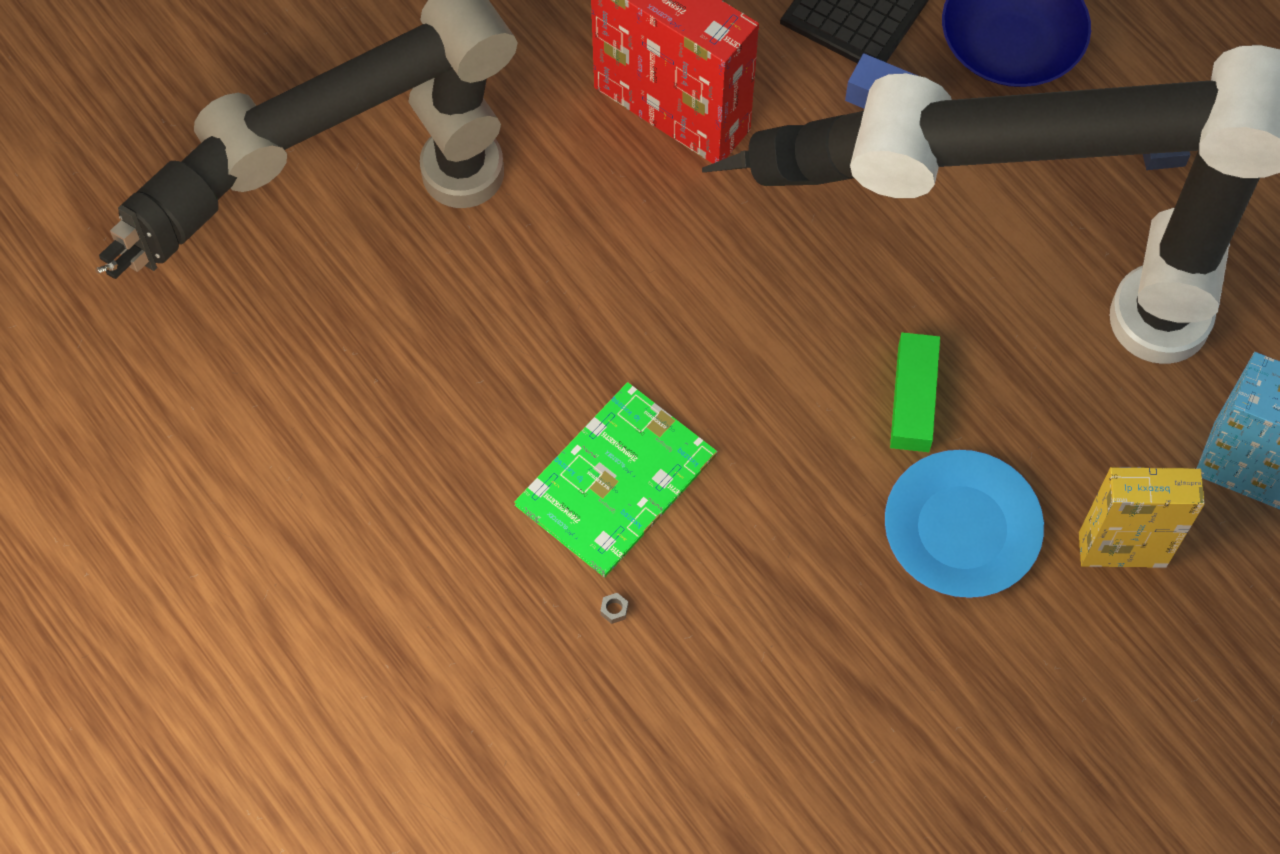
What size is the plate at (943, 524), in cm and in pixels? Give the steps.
Physical size ≈ 16.3 cm
Edge pixels: (885, 524), (1043, 524)
Apparent size = 1043 − 885 = 158 px
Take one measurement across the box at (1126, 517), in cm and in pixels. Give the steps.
Physical size ≈ 11.0 cm
Edge pixels: (1087, 517), (1196, 517)
Apparent size = 1196 − 1087 = 109 px
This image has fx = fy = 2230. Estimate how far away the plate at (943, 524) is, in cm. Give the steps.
Depth = focal length × physical size / apparent size = 2230 × 16.3 / 158 = 230.1 cm
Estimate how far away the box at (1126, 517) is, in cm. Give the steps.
Depth = focal length × physical size / apparent size = 2230 × 11.0 / 109 = 225.0 cm
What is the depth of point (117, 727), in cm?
222.5
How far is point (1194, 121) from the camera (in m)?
2.021
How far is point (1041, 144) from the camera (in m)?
2.079
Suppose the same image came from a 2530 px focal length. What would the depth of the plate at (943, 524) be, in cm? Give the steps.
Depth = focal length × physical size / apparent size = 2530 × 16.3 / 158 = 261.0 cm
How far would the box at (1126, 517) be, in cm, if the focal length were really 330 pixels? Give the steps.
Depth = focal length × physical size / apparent size = 330 × 11.0 / 109 = 33.3 cm
